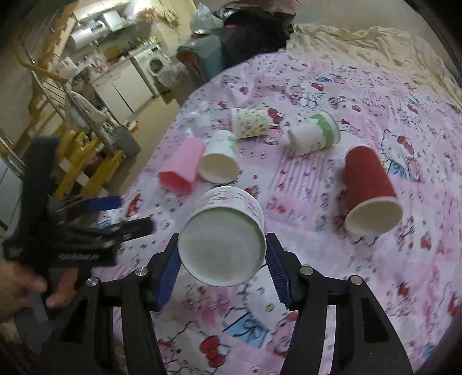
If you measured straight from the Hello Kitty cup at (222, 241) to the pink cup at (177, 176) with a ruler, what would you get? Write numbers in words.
one hundred ninety-seven millimetres

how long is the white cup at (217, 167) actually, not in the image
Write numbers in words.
ninety-six millimetres

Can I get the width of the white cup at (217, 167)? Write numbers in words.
fifty-eight millimetres

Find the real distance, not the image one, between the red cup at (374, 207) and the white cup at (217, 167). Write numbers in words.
two hundred forty-two millimetres

